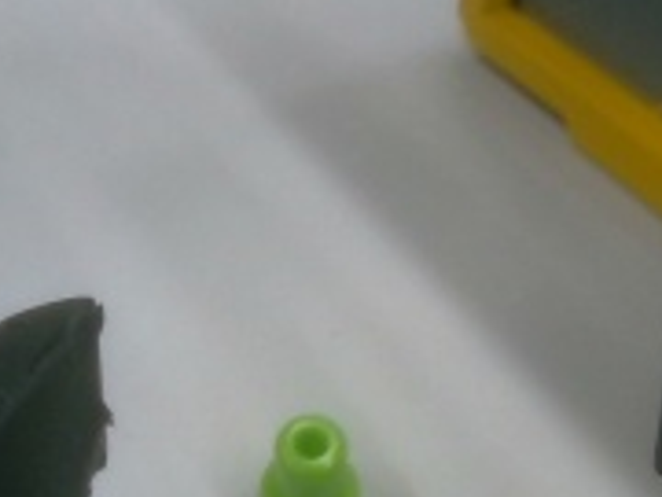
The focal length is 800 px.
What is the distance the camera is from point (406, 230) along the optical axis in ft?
0.937

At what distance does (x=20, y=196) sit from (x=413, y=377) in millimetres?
157

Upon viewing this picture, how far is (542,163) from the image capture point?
0.311 meters

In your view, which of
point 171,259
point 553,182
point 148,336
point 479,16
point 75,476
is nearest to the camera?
point 75,476

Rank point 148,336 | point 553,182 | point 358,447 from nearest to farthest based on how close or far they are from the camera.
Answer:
point 358,447 → point 148,336 → point 553,182

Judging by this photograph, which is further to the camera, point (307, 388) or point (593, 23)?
point (593, 23)

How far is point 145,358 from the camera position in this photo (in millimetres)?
245

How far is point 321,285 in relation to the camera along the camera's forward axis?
26.7 centimetres

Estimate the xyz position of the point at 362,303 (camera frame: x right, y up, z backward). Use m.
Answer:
(0.010, -0.018, -0.263)

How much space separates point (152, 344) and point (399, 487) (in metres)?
0.088

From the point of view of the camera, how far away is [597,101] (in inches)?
11.81

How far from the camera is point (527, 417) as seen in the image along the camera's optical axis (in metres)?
0.236

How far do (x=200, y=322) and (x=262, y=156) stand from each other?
8.1cm

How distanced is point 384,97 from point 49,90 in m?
0.138

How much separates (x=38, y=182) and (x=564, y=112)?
7.94 inches

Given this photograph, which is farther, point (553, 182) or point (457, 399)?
point (553, 182)

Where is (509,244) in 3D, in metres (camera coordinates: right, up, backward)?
(0.062, 0.001, -0.283)

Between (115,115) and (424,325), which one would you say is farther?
(115,115)

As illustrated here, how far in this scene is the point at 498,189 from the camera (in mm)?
301

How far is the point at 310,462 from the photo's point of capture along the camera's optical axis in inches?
7.22

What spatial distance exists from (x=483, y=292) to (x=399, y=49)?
13.7 centimetres

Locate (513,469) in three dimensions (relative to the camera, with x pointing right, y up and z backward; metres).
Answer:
(0.051, -0.063, -0.225)

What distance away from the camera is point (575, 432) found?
23.4cm
